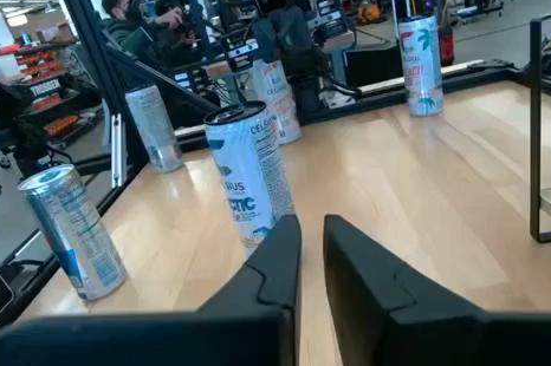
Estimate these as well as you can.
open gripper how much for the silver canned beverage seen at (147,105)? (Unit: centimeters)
~5.5cm.

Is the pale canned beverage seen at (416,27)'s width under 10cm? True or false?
True.

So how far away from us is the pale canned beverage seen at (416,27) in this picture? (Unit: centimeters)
~57.7cm.

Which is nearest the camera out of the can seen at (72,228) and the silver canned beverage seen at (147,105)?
The can.

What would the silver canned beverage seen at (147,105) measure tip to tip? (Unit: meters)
~0.149m.

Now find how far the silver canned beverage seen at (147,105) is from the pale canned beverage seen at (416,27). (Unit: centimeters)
~44.8cm.

